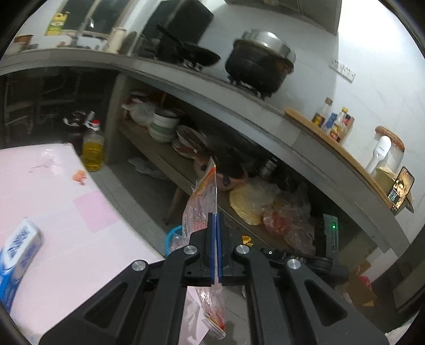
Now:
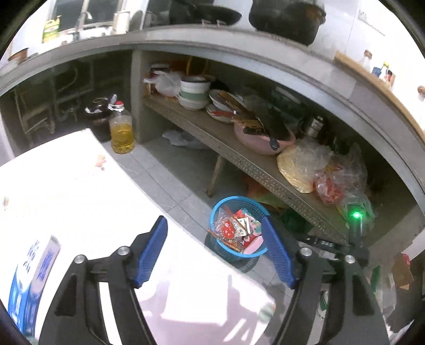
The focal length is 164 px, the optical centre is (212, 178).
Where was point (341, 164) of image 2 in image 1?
[287, 200]
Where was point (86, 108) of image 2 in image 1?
[65, 118]
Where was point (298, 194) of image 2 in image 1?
[246, 226]
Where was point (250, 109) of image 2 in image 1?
[211, 148]
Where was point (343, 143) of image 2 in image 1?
[294, 181]
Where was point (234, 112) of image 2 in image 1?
[195, 150]
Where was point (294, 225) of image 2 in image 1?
hidden
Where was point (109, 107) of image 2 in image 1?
[86, 124]
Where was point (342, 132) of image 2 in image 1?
[294, 172]
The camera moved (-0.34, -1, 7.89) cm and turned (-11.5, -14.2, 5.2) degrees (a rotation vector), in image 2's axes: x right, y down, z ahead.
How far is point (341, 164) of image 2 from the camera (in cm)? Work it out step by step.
Match in image 1: (287, 200)
Lens distortion: too large to triangulate
Depth ~ 41.7 cm
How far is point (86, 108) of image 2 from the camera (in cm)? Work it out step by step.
Match in image 1: (65, 118)
Lens distortion: too large to triangulate
Depth ~ 79.6 cm
